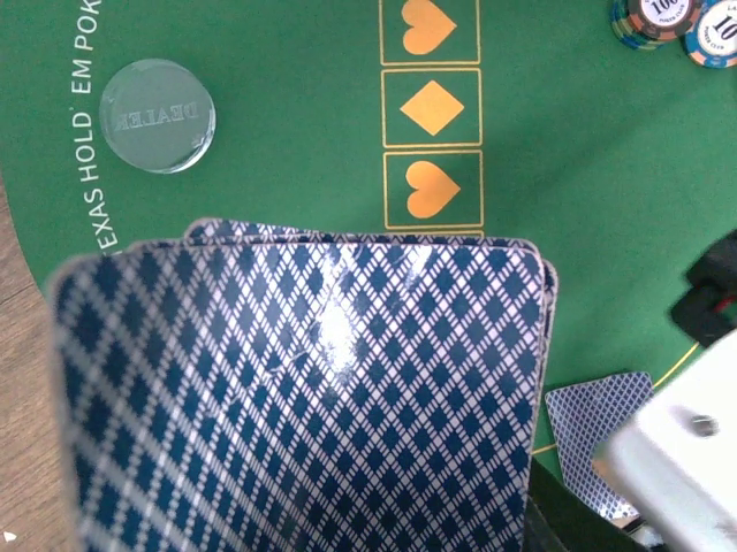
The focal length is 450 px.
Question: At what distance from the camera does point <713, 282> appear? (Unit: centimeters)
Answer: 13.7

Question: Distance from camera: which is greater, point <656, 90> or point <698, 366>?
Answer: point <656, 90>

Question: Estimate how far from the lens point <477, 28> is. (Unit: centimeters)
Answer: 25.0

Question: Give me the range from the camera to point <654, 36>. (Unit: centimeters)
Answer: 24.1

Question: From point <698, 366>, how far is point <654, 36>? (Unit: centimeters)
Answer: 21.3

